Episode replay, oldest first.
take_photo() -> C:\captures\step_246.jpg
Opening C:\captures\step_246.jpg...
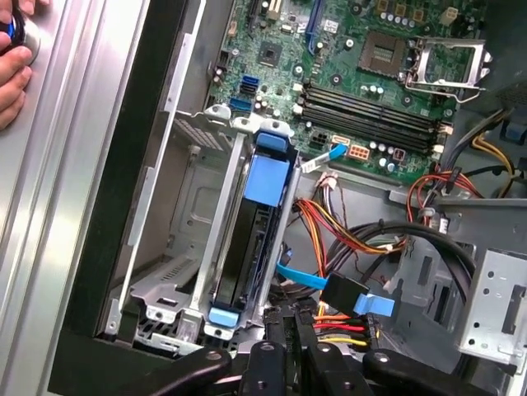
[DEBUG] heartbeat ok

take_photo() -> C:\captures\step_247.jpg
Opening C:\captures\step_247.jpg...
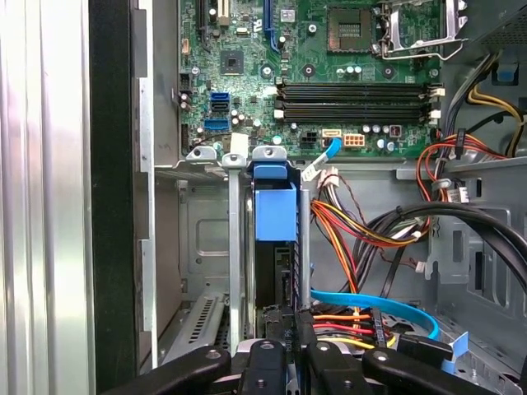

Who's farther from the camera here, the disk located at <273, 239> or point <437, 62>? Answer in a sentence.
The more distant is point <437, 62>.
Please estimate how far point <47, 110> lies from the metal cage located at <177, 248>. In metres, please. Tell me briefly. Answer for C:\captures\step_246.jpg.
roughly 0.209 m
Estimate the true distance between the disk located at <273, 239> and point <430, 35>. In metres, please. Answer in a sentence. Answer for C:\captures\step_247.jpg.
I'd say 0.276 m.
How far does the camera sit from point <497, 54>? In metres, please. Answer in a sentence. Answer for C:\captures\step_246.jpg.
Point <497, 54> sits about 0.301 m away.
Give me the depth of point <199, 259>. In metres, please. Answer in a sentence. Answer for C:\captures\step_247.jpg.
The depth is 0.327 m.
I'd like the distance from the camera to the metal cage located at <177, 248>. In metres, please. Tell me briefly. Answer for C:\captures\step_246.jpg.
0.349 m, roughly.
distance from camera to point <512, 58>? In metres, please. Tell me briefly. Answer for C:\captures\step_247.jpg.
0.315 m from the camera.
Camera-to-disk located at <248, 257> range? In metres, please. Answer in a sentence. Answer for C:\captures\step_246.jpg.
The depth is 0.197 m.
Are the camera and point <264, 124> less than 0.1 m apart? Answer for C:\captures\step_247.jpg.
no
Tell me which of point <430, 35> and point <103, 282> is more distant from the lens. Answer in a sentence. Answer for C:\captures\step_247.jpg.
Point <430, 35> is farther.
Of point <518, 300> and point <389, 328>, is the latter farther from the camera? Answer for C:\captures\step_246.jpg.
yes
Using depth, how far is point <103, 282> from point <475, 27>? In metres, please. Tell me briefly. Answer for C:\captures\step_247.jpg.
About 0.340 m.
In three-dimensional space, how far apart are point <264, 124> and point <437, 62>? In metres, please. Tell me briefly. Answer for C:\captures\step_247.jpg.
0.177 m or so.
